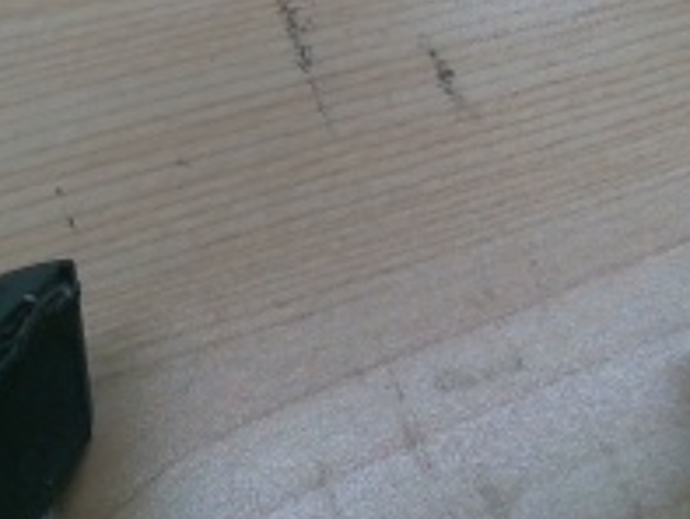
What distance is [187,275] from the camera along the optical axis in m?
0.111

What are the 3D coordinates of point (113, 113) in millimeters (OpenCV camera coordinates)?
(-38, -24, 124)

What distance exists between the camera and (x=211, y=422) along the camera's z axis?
10.1cm

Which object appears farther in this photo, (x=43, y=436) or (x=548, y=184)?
(x=548, y=184)

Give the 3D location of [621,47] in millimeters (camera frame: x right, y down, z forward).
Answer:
(47, -36, 130)

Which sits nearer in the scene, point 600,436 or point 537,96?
point 600,436

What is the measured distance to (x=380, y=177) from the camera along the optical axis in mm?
118

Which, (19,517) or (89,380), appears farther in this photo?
(89,380)

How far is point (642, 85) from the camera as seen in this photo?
0.126 m

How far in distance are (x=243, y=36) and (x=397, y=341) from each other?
0.062 m

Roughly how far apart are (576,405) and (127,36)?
0.095 meters

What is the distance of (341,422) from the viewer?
101 mm

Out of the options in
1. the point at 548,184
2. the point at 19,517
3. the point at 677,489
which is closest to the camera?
the point at 19,517

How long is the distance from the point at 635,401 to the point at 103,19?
107 millimetres

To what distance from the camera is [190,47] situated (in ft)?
0.429

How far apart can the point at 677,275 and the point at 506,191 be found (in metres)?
0.028

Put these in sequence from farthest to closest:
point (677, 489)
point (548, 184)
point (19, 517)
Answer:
1. point (548, 184)
2. point (677, 489)
3. point (19, 517)

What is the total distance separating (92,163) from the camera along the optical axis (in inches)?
4.72

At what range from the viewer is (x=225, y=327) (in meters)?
0.107

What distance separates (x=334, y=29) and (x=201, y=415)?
0.070 m

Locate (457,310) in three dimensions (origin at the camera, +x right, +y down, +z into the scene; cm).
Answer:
(1.6, 0.7, 10.8)

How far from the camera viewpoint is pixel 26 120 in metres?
0.124

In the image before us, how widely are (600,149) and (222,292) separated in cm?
6.3
